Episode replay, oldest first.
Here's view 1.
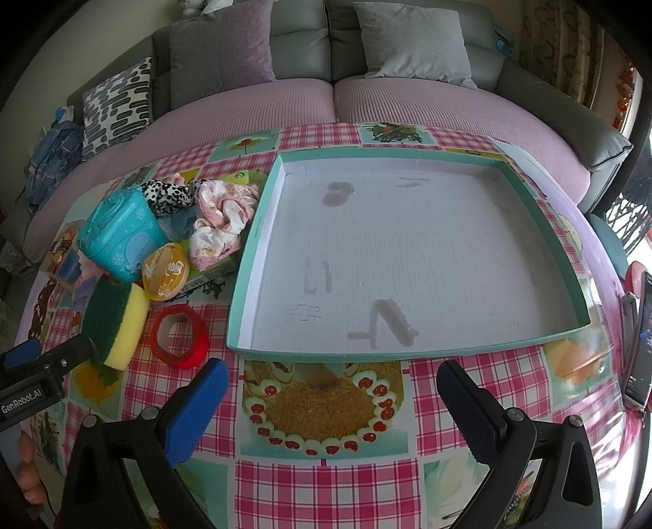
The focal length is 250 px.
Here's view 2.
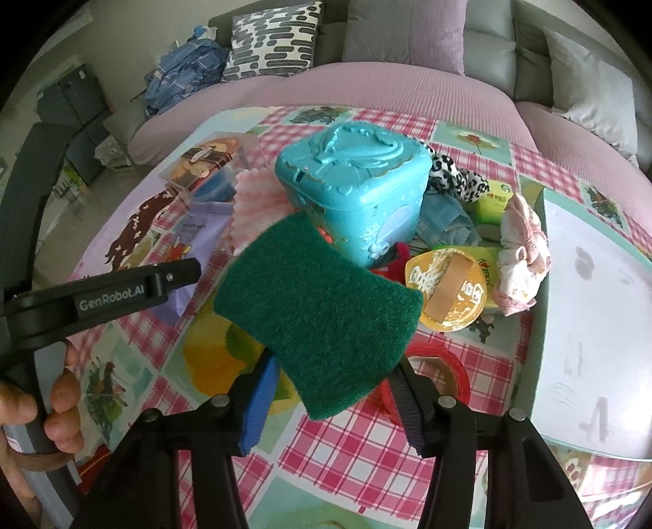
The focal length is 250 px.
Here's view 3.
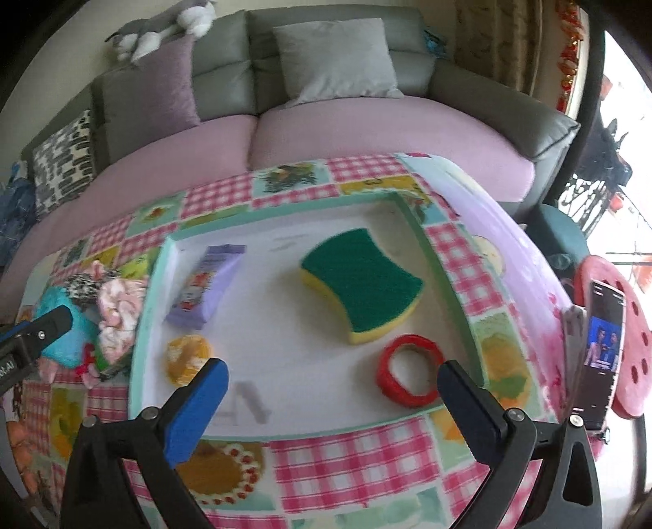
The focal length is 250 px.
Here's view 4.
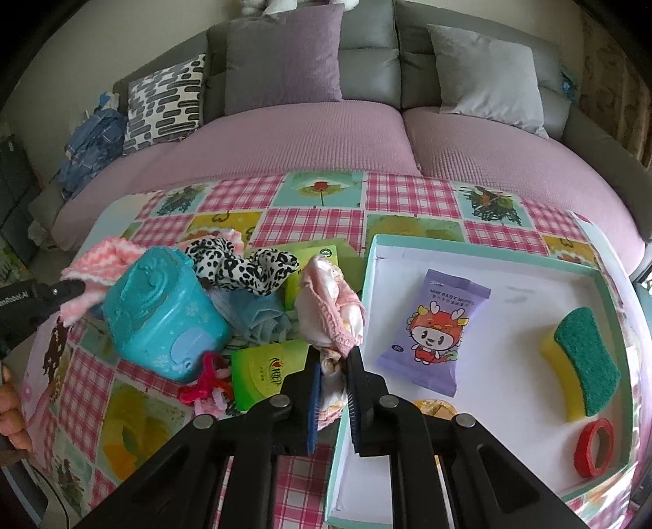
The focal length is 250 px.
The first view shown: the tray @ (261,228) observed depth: 216 millimeters.
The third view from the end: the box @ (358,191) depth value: 111 millimeters.
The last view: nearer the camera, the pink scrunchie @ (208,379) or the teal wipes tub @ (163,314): The teal wipes tub.
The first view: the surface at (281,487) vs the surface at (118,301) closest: The surface at (281,487).
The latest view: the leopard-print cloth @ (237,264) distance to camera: 172 millimeters.
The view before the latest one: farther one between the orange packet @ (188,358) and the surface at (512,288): The surface at (512,288).
